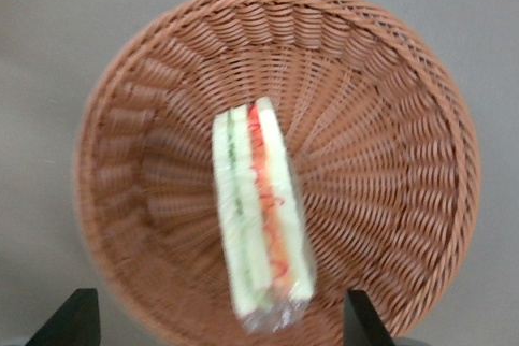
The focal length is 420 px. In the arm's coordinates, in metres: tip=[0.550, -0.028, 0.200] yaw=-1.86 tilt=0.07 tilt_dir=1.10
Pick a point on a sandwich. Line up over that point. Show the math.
Sandwich: pixel (259, 210)
Spot straight below the gripper: (244, 225)
Gap right in the picture ≈ 0.009 m
Gap up in the picture ≈ 0.008 m
Picture right, in the arm's axes = (cos(yaw), sin(yaw)) = (cos(-1.86), sin(-1.86)) = (-0.285, -0.958)
Picture up, in the arm's axes = (-sin(yaw), cos(yaw)) = (0.958, -0.285)
Move = gap right × picture right + gap up × picture up = 0.009 × (-0.285, -0.958) + 0.008 × (0.958, -0.285) = (0.005, -0.011) m
New position = tip + move = (0.550, -0.028) + (0.005, -0.011) = (0.555, -0.039) m
Length of the move = √(0.005² + (-0.011)²) = 0.012 m
Lined up before moving (within 0.02 m)? 0.012 < 0.02, so yes
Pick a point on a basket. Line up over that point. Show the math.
Basket: pixel (392, 115)
Spot straight below the gripper: (244, 225)
Gap right in the picture ≈ 0.110 m
Gap up in the picture ≈ 0.063 m
Picture right, in the arm's axes = (cos(yaw), sin(yaw)) = (cos(-1.86), sin(-1.86)) = (-0.285, -0.958)
Picture up, in the arm's axes = (-sin(yaw), cos(yaw)) = (0.958, -0.285)
Move = gap right × picture right + gap up × picture up = 0.110 × (-0.285, -0.958) + 0.063 × (0.958, -0.285) = (0.029, -0.123) m
New position = tip + move = (0.550, -0.028) + (0.029, -0.123) = (0.579, -0.151) m
Length of the move = √(0.029² + (-0.123)²) = 0.126 m
Lined up before moving (within 0.02 m)? 0.126 ≥ 0.02, so no
